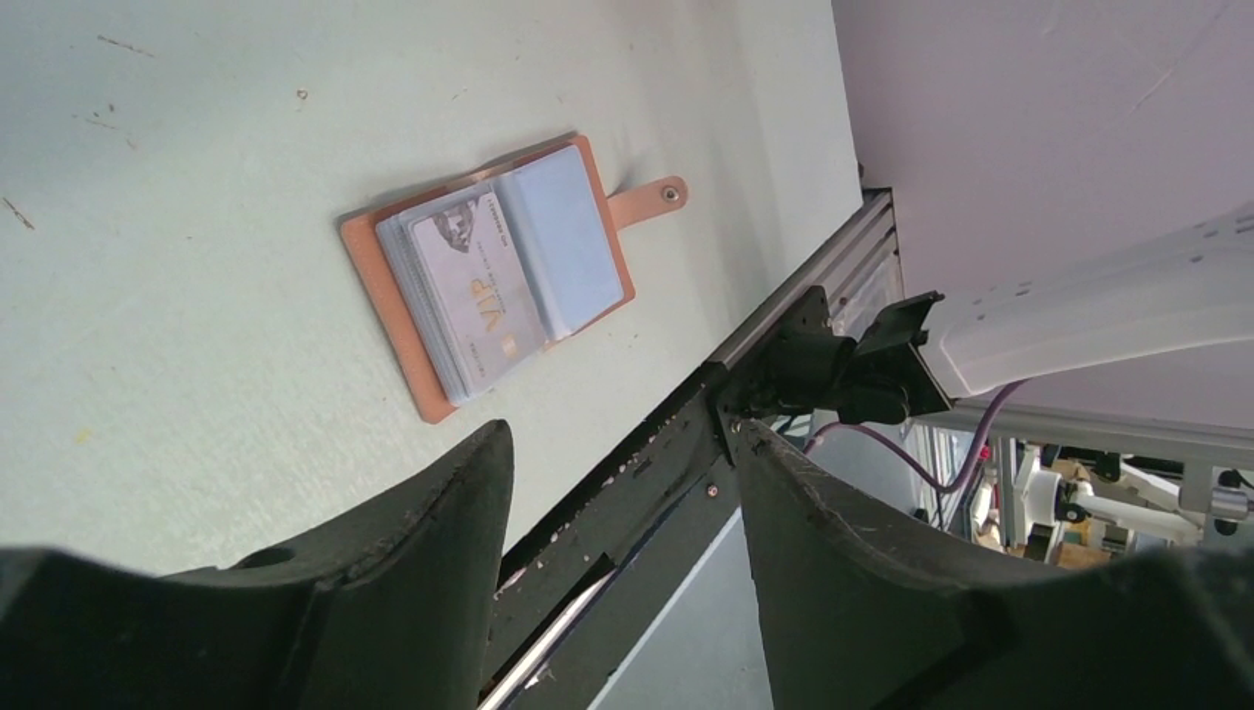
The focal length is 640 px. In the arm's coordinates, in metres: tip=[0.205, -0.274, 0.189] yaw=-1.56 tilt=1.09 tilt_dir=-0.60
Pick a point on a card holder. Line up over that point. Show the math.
Card holder: pixel (655, 198)
Spot straight below the gripper: (310, 381)
Offset right in the image ≈ 0.202 m
Offset up in the image ≈ 0.101 m
Image right, in the arm's axes = (cos(yaw), sin(yaw)) = (cos(-1.56), sin(-1.56)) = (0.011, -1.000)
Image up, in the arm's axes = (-sin(yaw), cos(yaw)) = (1.000, 0.011)
Move = offset right × image right + offset up × image up = 0.202 × (0.011, -1.000) + 0.101 × (1.000, 0.011) = (0.103, -0.201) m
Target = tip + move = (0.205, -0.274) + (0.103, -0.201) = (0.308, -0.475) m
Distance to move = √(0.103² + (-0.201)²) = 0.226 m
Lined up before moving (within 0.02 m)? 0.226 ≥ 0.02, so no
